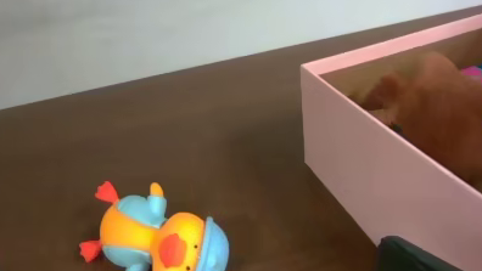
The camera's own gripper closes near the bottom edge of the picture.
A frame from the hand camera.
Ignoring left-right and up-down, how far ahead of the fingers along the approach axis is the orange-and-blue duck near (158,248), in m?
0.135 m.
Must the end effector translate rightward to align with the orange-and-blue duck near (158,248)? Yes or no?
No.
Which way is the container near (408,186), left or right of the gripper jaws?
Right.
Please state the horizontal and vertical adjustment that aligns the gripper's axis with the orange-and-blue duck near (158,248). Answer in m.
Left by 0.022 m; down by 0.127 m.
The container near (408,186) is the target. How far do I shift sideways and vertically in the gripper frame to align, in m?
Right by 0.130 m; down by 0.066 m.
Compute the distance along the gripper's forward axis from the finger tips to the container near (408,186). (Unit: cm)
12.2 cm.
